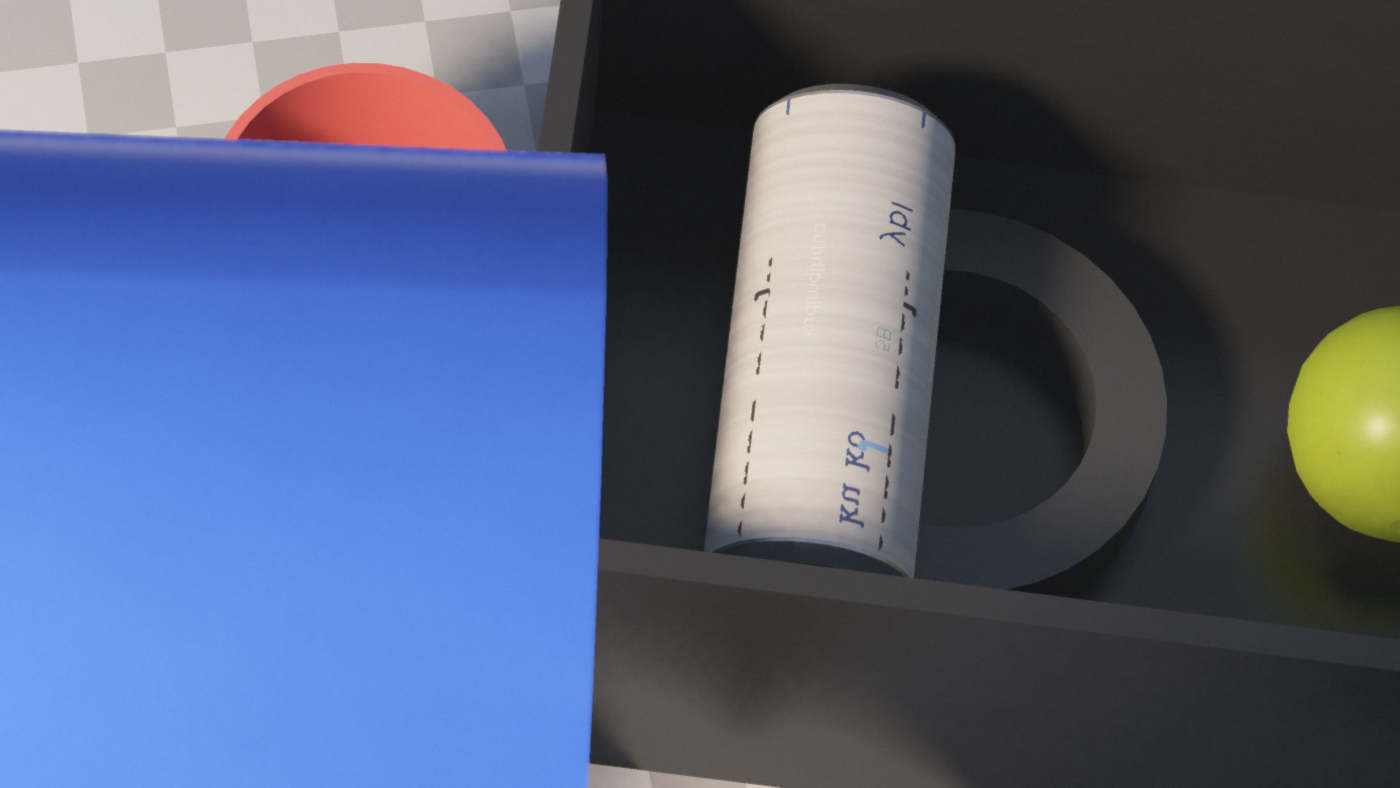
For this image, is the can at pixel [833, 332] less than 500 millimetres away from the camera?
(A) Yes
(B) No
B
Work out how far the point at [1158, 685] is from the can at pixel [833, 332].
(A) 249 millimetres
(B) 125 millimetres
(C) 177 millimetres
B
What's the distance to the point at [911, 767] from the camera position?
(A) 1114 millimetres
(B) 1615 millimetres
A
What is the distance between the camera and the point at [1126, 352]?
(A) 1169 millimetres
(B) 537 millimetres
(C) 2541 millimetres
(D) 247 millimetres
A
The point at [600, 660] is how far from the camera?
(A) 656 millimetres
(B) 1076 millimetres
B
